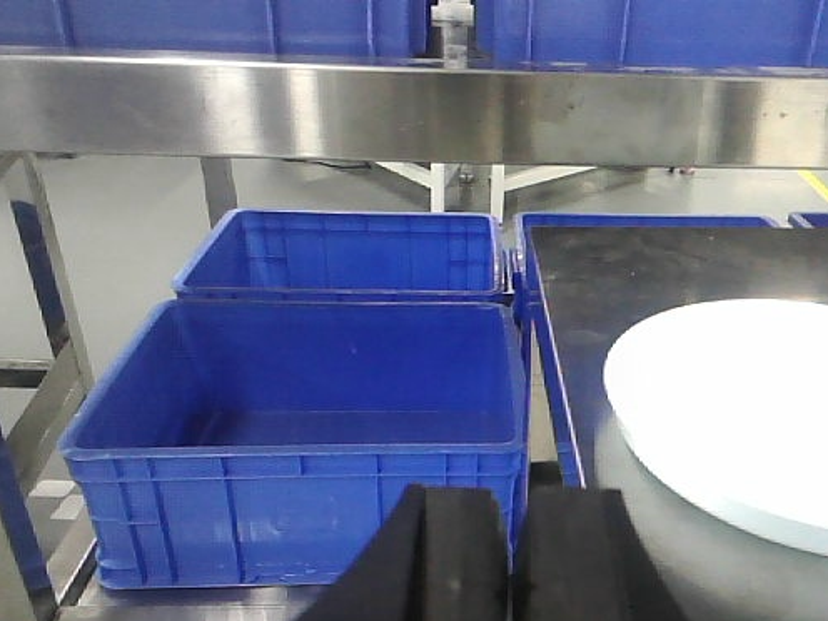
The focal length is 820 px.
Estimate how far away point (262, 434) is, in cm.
112.2
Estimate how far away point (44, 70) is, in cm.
48.8
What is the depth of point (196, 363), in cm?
108.9
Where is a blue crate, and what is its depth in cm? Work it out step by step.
Position in the image: (297, 476)
Opposite edges: (60, 444), (525, 444)
Span in the image = 525 − 60 = 465 px
True span ≈ 41.7 cm
Distance = focal length × true span / span in the image = 820 × 41.7 / 465 = 73.5 cm
